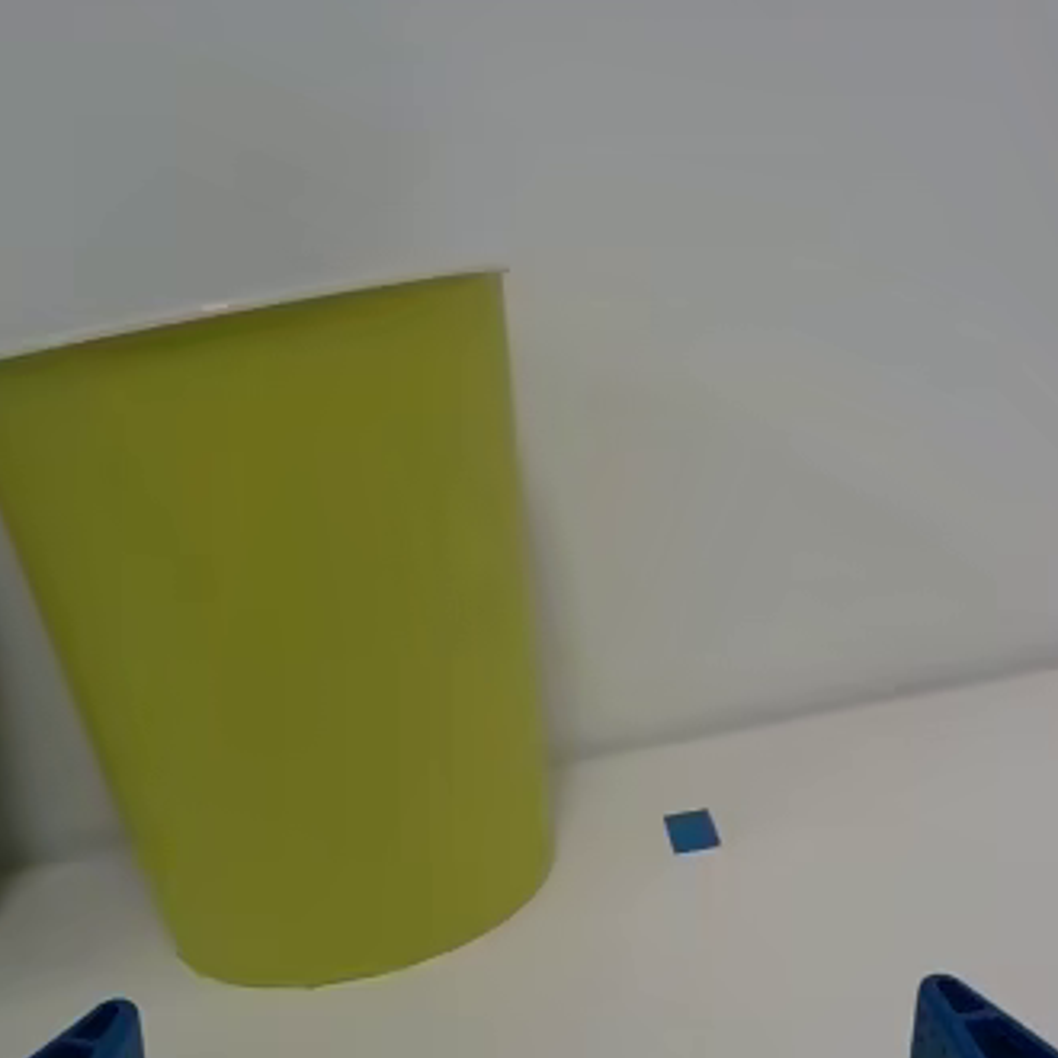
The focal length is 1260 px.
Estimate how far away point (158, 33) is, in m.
0.508
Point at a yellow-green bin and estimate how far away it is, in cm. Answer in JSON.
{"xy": [296, 626], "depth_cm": 40.7}
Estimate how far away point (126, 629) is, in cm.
41.0
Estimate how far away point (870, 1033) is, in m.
0.364
